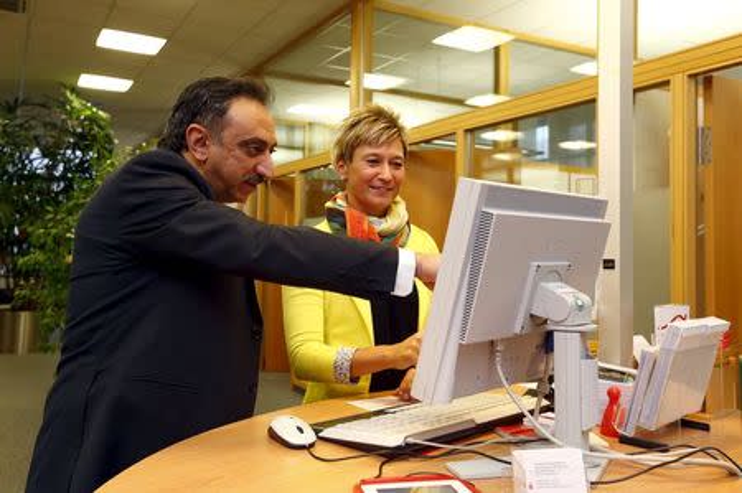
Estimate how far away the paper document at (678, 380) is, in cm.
126.4
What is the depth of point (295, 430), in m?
1.23
